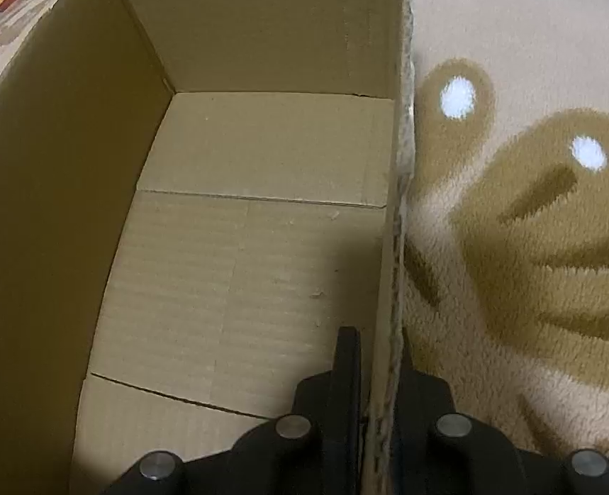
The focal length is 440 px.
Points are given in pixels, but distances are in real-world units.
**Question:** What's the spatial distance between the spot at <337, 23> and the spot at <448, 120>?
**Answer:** 8.2cm

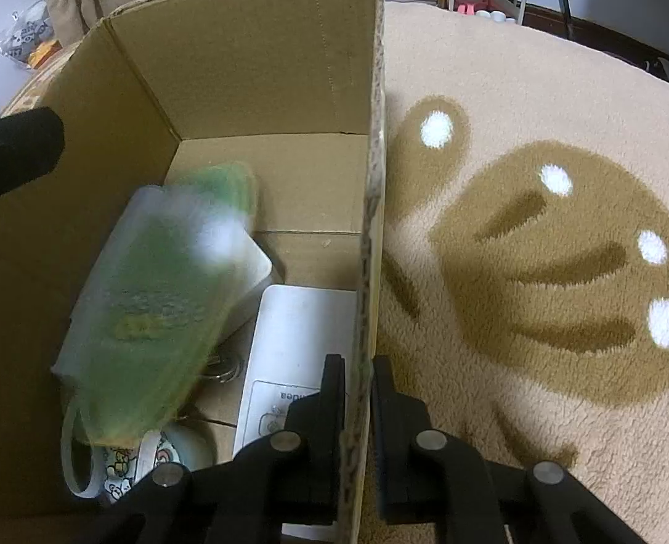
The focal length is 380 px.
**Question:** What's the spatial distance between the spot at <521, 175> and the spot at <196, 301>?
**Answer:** 18.7cm

